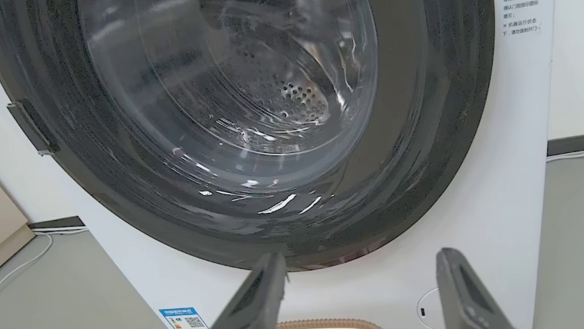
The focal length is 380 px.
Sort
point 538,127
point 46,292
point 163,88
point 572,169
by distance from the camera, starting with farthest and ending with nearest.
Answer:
point 46,292 > point 572,169 > point 163,88 > point 538,127

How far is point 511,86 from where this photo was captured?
0.326 metres

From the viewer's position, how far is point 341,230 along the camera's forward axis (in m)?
0.422

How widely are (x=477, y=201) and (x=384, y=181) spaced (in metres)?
0.117

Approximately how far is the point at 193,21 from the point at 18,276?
3.960 ft

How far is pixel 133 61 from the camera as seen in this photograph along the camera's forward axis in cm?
44.2

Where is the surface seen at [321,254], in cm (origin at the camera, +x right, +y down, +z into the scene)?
(3.6, 10.9, 44.6)

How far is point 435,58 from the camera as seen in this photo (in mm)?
300

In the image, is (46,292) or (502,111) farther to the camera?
(46,292)

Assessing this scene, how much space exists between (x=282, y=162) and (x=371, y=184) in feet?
0.387

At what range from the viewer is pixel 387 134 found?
355 mm

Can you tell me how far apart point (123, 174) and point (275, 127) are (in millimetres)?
187

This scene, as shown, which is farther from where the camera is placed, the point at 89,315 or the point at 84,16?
the point at 89,315

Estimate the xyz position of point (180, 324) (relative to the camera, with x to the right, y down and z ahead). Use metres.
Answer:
(-0.189, 0.275, 0.652)

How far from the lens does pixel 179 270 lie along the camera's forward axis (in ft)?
1.870

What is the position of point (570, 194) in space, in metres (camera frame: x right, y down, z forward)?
(0.579, 0.059, 0.692)

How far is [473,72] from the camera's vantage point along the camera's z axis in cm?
28.8

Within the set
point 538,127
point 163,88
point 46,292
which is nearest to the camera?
point 538,127

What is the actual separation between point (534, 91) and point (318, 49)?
0.216 metres

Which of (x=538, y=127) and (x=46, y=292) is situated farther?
(x=46, y=292)

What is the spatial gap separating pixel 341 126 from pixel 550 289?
46.3 cm

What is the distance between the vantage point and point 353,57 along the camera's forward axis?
370 millimetres

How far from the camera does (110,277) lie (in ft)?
3.421
